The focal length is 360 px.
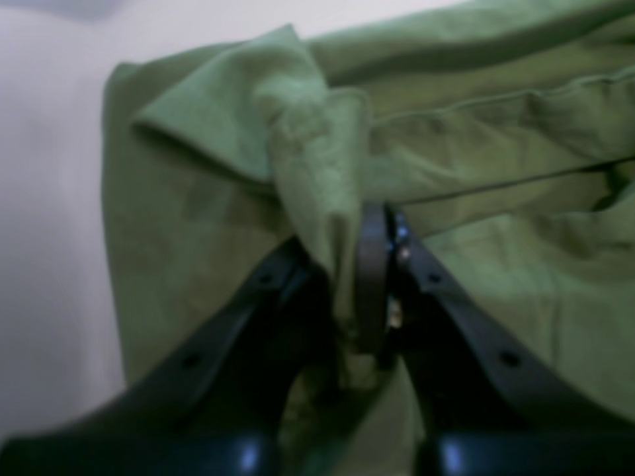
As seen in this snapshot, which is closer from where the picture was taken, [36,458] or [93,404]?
[36,458]

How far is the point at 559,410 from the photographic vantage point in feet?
0.160

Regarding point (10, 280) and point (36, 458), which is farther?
point (10, 280)

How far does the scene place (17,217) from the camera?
0.208 m

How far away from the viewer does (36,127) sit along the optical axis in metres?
0.207

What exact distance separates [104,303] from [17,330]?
0.175 feet

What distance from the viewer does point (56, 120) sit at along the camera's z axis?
0.672ft

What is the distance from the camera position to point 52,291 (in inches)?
8.01

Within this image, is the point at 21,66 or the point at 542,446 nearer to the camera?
the point at 542,446

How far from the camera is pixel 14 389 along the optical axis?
20.8 centimetres

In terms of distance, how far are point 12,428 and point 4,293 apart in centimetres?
7.3

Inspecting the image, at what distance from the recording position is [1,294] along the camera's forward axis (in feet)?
0.688

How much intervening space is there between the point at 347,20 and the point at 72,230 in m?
0.177

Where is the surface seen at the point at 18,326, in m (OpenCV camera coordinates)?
(-0.159, 0.048, 0.207)

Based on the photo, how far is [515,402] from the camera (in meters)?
0.051

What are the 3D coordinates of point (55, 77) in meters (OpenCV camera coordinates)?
(-0.139, -0.085, 0.206)

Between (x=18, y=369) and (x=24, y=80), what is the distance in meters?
0.156

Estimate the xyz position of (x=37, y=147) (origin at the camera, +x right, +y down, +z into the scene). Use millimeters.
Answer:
(-148, -48, 207)

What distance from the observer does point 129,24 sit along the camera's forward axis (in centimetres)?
19.8

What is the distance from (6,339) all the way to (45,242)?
0.188 ft

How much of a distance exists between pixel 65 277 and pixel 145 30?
13.5 cm
